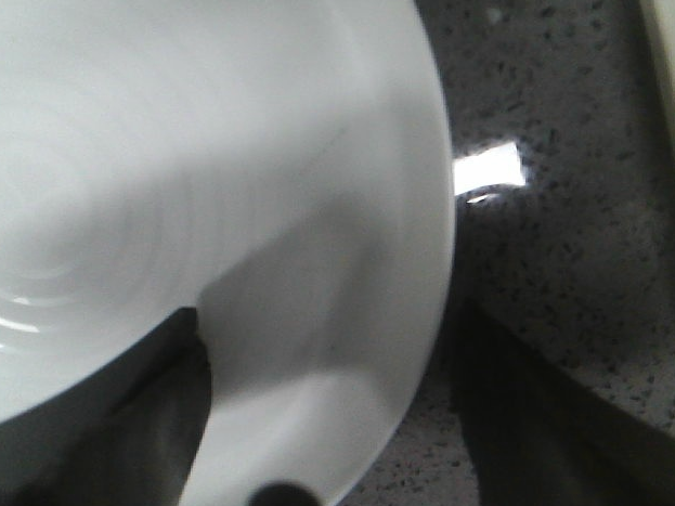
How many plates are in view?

There is one plate in view.

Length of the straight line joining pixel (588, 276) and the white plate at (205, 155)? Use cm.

~8.7 cm

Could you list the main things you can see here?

White plate, speckled countertop, dark gripper fingers

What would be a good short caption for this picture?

Gripper reaching for a dish's rim

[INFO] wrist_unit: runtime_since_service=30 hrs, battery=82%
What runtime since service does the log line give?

30 hrs

